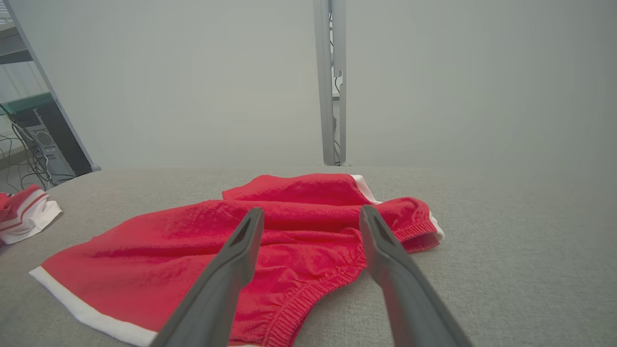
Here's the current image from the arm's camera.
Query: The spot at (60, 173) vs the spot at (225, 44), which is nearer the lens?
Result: the spot at (225, 44)
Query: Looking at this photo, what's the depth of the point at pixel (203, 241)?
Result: 9.7 inches
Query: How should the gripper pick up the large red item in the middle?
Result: Pinch a raised fold, lift gently
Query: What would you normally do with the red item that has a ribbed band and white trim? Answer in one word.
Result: Wear
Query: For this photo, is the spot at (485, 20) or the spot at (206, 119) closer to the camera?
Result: the spot at (485, 20)
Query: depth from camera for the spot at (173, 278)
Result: 8.6 inches
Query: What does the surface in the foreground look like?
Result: A plain grey, flat surface
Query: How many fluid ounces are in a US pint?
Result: 16 US fluid ounces
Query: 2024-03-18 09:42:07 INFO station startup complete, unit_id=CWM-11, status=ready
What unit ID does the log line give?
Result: The unit ID in the log is CWM-11.
